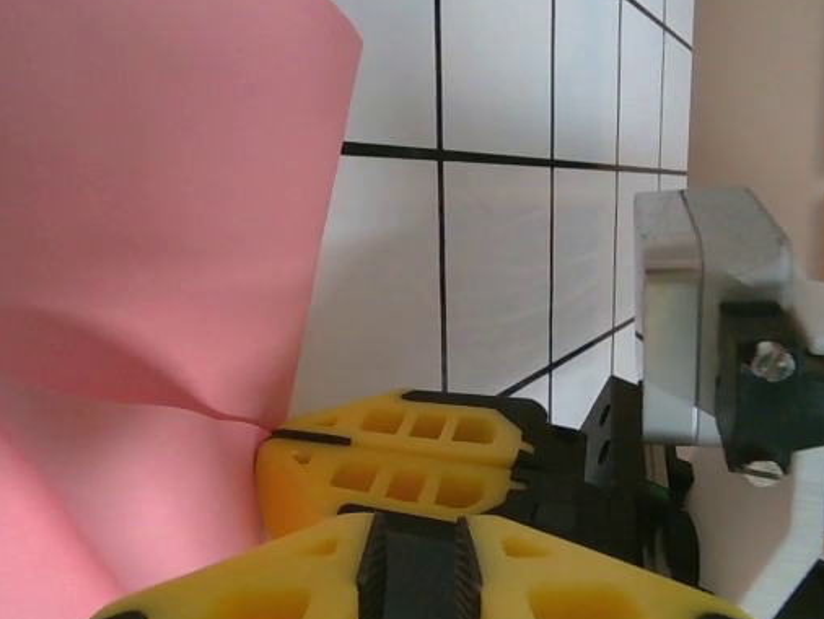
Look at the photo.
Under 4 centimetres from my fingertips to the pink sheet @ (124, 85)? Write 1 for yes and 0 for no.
0

